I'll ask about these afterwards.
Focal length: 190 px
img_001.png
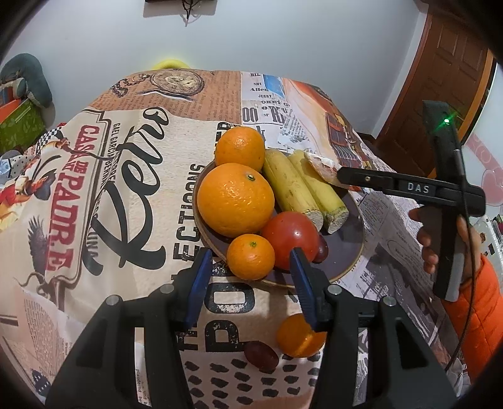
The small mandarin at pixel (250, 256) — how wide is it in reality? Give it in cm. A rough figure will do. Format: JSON {"estimate_cm": 3}
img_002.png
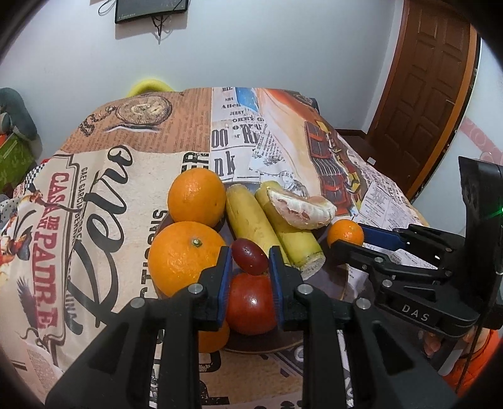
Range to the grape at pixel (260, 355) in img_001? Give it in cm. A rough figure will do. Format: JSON {"estimate_cm": 10}
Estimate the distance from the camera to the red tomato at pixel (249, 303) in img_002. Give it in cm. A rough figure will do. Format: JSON {"estimate_cm": 12}
